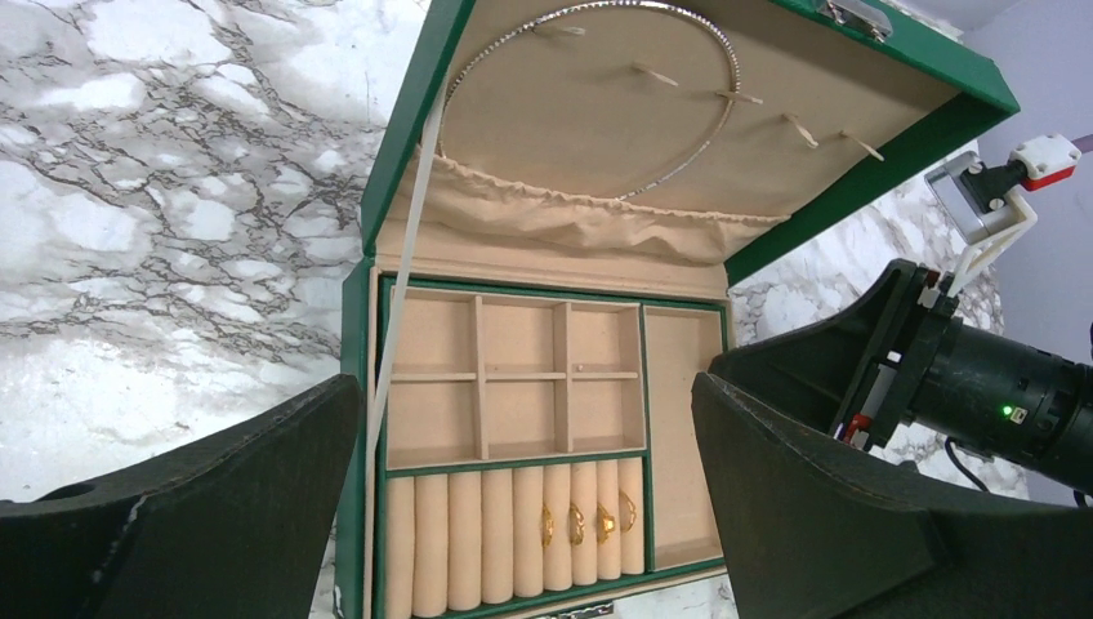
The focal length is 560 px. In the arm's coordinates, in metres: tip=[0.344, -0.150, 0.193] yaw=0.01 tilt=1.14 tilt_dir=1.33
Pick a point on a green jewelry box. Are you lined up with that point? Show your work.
Green jewelry box: at (657, 136)
Going straight down, the gripper lands at: (401, 407)
Gap right in the image ≈ 0.077 m
Gap up in the image ≈ 0.109 m
Image right, in the arm's axes = (cos(yaw), sin(yaw)) = (cos(0.01), sin(0.01)) = (1.000, 0.010)
Image up, in the arm's axes = (-sin(yaw), cos(yaw)) = (-0.010, 1.000)
Move = gap right × image right + gap up × image up = 0.077 × (1.000, 0.010) + 0.109 × (-0.010, 1.000) = (0.076, 0.110) m
Goal = tip + move = (0.344, -0.150) + (0.076, 0.110) = (0.420, -0.040) m
Distance to move = √(0.076² + 0.110²) = 0.134 m
Lined up (within 0.02 m)? 0.134 ≥ 0.02, so no
